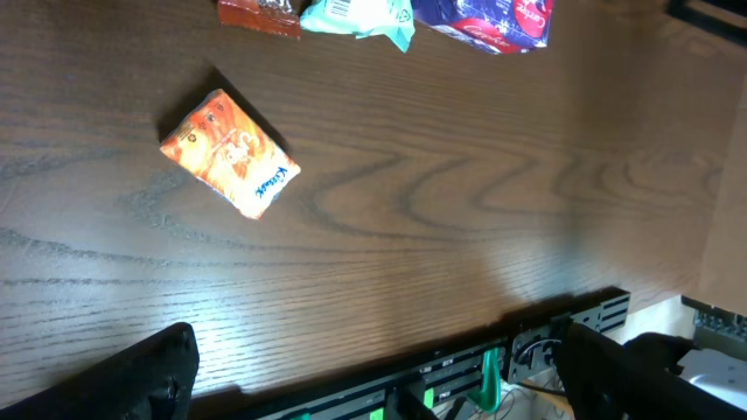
Estimate the camera's range to the orange box located at (218, 145).
[1] 9.2 in [2] 4.6 in [3] 2.3 in [4] 18.4 in
1
What gripper opening do I need for the orange box located at (218, 145)?
[1] 1.9 in [2] 1.2 in [3] 0.7 in [4] 2.9 in
1
Need the orange box located at (218, 145)'s length.
[1] 2.9 in [2] 6.2 in [3] 13.4 in [4] 29.1 in
1
